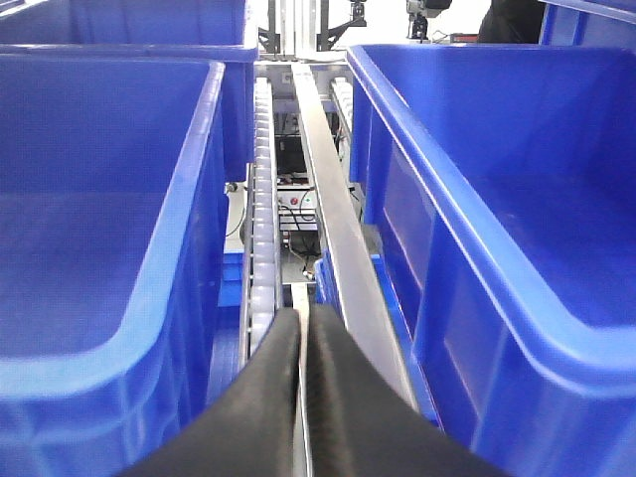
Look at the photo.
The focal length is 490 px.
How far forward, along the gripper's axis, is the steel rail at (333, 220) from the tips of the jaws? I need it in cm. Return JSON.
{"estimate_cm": 34.4}
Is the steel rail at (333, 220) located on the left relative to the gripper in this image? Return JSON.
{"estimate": false}
